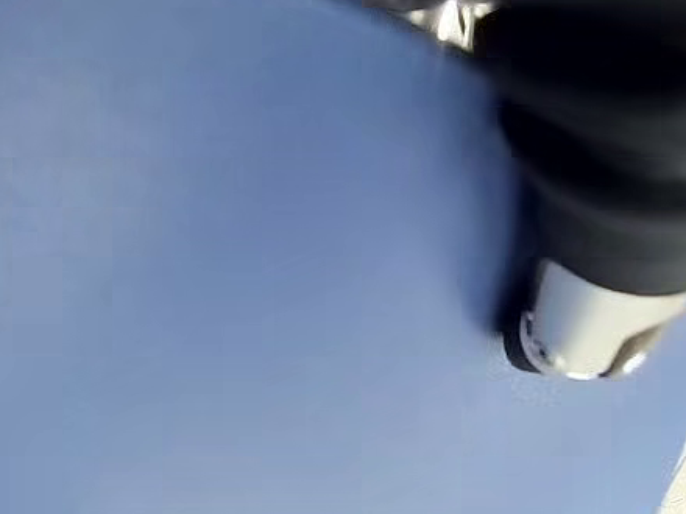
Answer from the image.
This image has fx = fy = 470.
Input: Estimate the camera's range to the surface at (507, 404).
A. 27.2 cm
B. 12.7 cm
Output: B.
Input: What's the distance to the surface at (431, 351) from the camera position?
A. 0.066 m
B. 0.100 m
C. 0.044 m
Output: B.
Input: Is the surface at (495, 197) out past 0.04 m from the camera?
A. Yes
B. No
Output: A.
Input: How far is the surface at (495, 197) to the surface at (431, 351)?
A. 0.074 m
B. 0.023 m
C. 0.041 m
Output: C.
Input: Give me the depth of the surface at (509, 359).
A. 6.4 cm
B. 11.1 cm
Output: B.
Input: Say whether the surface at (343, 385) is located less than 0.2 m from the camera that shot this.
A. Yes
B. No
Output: A.
